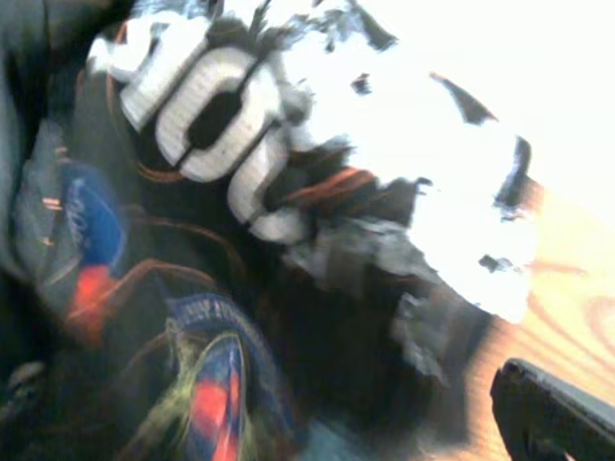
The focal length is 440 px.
[request] What is the distance between pixel x=579, y=32 and pixel x=535, y=303, measured point to point in inches? Number only.
[reply] 7.6
[request] How far is pixel x=598, y=327 from where the picture was taken in inches? Number only.
[reply] 14.6
[request] What distance is there between pixel x=578, y=350 and pixel x=536, y=212 in inches? Number only.
[reply] 4.6
[request] quick q: pixel x=474, y=82 farther from cam than pixel x=536, y=212?
[reply] no
[request] How far from pixel x=474, y=82 is pixel x=584, y=103 in inches? Number only.
[reply] 3.0
